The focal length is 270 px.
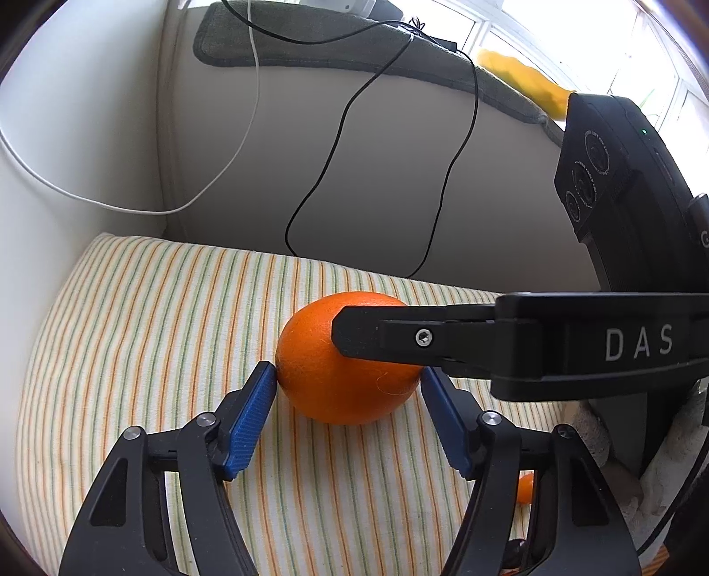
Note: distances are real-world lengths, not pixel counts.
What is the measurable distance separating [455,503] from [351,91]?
1.178ft

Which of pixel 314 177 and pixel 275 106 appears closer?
pixel 275 106

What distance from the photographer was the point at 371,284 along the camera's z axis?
0.673ft

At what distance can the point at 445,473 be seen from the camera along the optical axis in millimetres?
131

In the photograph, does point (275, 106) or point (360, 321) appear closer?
point (360, 321)

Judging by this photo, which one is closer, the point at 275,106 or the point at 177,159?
the point at 275,106

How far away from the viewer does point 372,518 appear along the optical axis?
0.106 metres

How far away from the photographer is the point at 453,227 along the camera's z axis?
398 millimetres

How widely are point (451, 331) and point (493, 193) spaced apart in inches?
14.59

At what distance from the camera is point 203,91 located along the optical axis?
20.3 cm

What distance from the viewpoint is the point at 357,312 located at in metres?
0.093

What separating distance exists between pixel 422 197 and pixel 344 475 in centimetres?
33.8

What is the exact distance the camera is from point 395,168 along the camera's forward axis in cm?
30.8

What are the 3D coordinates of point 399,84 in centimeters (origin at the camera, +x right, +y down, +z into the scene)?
(5.4, -22.1, 22.2)

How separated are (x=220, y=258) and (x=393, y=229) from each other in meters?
0.273

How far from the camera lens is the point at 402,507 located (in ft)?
0.371

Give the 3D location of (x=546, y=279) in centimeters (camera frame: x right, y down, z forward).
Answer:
(47.3, -3.5, 52.8)

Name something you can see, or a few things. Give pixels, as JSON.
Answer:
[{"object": "white cable", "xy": [237, 153]}, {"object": "dark mat", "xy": [337, 49]}, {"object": "small orange fruit", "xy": [525, 488]}]
